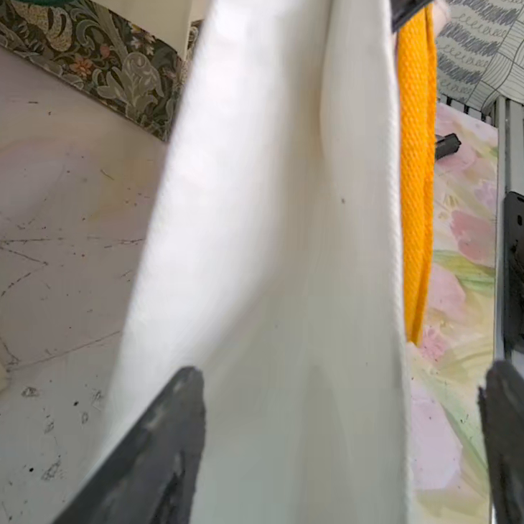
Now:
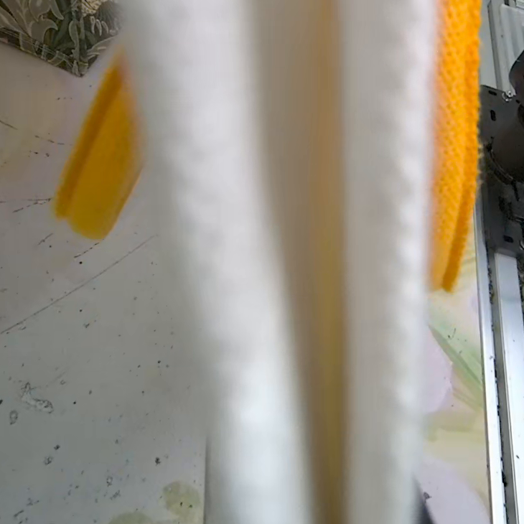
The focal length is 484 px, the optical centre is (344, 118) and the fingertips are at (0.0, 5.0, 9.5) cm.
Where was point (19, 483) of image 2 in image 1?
[81, 475]
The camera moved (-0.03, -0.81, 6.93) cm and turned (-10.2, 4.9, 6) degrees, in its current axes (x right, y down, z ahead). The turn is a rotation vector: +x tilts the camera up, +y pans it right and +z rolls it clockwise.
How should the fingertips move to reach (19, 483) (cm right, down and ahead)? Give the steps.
Same point in image 1: (81, 475)
Lens distortion: small
With the camera's turn undone = (81, 475) rotated by (10.2, -4.9, -6) degrees = (91, 393)
Parallax in y = 393 - 483 = -90 px
Pixels from centre = 393 - 118 = 275 px
Depth = (focal length * move down - pixels from centre * move ahead) / parallax = (484 * (-0.81) - 275 * 6.93) / (-90) = (-392.04 - 1905.75) / (-90) = -2297.79 / (-90) = 25.5 cm
Right of the camera ≈ -17.1 cm
Down from the camera ≈ 18.1 cm
From the fingertips = (right, down, depth) - fingertips = (-17.1, 18.1, 25.5) - (0.0, 5.0, 9.5) = (-17.1, 13.1, 16.0) cm
Between the fingers? no
